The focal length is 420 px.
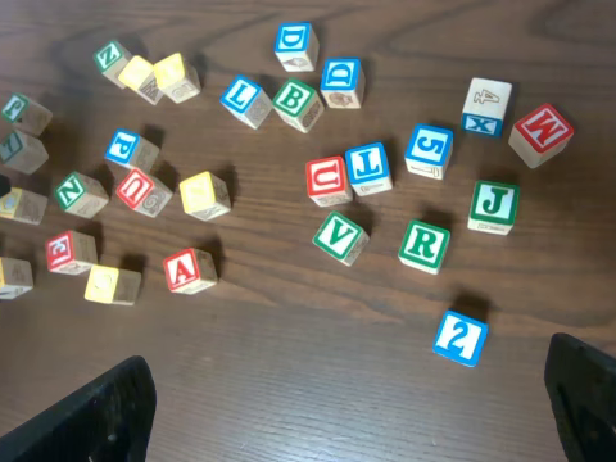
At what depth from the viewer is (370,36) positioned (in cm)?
38.1

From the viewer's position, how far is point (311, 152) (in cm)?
37.3

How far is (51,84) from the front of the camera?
0.497m

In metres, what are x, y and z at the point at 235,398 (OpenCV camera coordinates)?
(-0.058, 0.137, 0.344)

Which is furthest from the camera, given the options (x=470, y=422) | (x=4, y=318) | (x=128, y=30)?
(x=128, y=30)

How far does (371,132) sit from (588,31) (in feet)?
0.632

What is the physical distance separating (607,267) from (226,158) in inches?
12.86

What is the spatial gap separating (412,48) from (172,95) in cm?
23.5

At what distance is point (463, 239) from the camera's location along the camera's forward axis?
0.315 metres

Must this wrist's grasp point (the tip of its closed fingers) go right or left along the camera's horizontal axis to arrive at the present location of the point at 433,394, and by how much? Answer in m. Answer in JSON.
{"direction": "right", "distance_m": 0.085}

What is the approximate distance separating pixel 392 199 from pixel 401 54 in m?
0.136

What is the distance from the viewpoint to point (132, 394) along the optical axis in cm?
9.1

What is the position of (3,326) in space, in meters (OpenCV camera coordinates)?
(-0.305, 0.096, 0.437)

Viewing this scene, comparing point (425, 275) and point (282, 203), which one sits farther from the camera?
point (282, 203)

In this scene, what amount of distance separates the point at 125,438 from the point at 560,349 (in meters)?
0.094

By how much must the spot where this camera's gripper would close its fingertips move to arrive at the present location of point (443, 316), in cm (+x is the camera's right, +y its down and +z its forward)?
(8.7, 2.4, 18.4)

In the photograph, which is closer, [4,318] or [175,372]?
[175,372]

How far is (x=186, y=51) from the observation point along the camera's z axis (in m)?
0.445

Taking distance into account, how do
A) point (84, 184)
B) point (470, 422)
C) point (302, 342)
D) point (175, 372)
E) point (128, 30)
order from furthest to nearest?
point (128, 30) → point (84, 184) → point (175, 372) → point (302, 342) → point (470, 422)

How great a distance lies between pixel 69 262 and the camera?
0.390 meters

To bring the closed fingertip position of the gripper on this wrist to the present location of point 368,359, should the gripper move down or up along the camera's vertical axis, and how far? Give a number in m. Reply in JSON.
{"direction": "down", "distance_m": 0.065}

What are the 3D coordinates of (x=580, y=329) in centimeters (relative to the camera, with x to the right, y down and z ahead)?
(19.1, 6.9, 27.7)

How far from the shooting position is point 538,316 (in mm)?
287

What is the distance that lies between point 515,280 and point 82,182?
393 mm

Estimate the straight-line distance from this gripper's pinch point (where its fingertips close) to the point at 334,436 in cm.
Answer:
25.0

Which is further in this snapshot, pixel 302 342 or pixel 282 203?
pixel 282 203

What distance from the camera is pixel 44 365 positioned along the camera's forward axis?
0.411m
